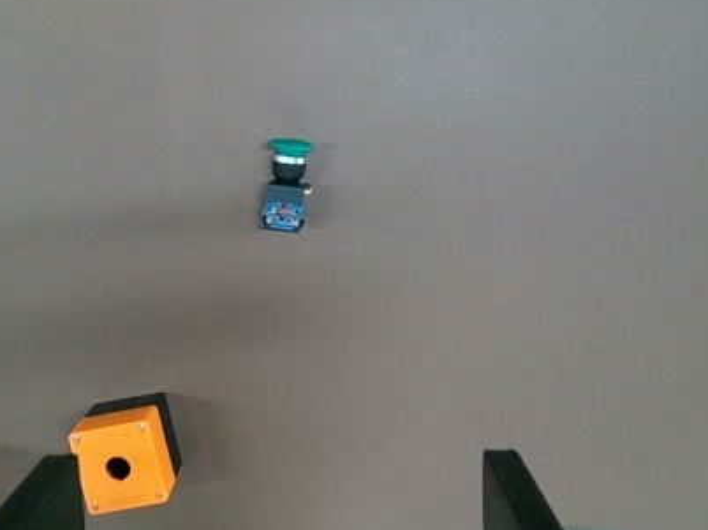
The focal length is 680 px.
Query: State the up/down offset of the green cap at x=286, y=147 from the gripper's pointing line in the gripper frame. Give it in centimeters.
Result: On the wrist cam picture, the green cap at x=286, y=147 is away from where the fingers aim, vertically, by 6.9cm up.
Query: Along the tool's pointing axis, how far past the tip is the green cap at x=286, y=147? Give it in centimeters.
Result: To be level with the green cap at x=286, y=147, the gripper must still advance 43.2cm.
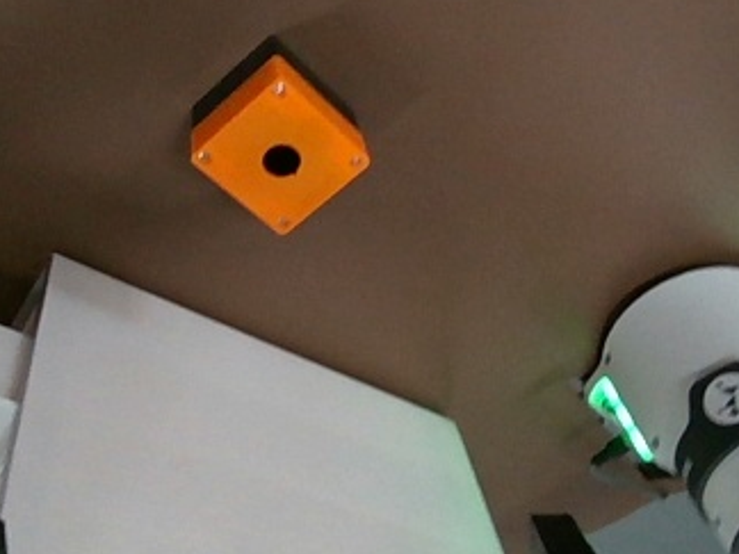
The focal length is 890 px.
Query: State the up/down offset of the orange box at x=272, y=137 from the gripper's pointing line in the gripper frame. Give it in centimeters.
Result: On the wrist cam picture, the orange box at x=272, y=137 is away from where the fingers aim, vertically, by 6.2cm up.
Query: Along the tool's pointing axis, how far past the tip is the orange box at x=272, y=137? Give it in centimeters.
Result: To be level with the orange box at x=272, y=137, the gripper must still advance 34.0cm.
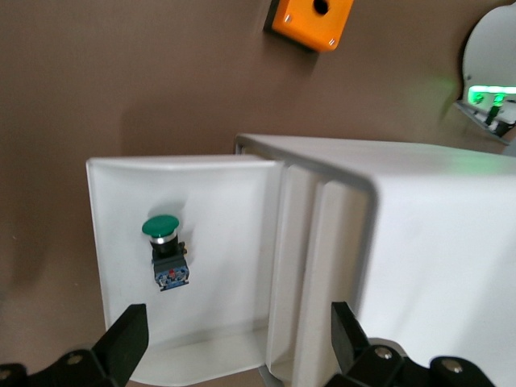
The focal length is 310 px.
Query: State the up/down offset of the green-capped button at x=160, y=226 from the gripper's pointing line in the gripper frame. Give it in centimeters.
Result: On the wrist cam picture, the green-capped button at x=160, y=226 is away from where the fingers aim, vertically, by 0.8cm up.
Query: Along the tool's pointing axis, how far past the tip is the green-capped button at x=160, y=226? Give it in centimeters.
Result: To be level with the green-capped button at x=160, y=226, the gripper must still advance 16.3cm.
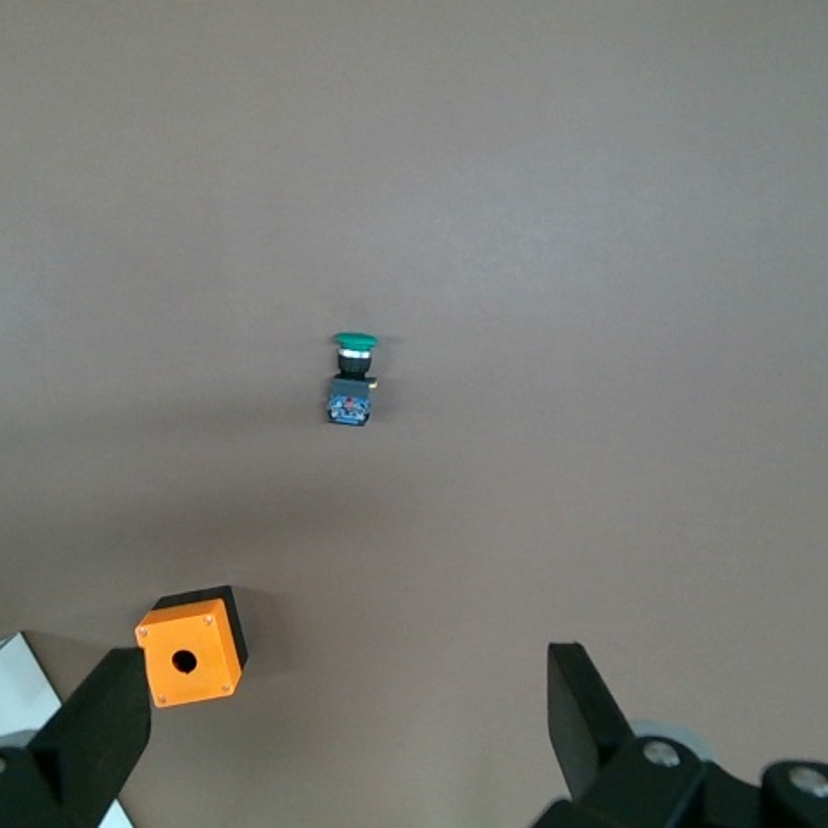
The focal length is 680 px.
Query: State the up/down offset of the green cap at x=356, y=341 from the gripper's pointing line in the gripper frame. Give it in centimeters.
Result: On the wrist cam picture, the green cap at x=356, y=341 is away from where the fingers aim, vertically, by 6.9cm up.
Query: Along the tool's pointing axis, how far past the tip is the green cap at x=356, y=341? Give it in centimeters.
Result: To be level with the green cap at x=356, y=341, the gripper must still advance 43.2cm.
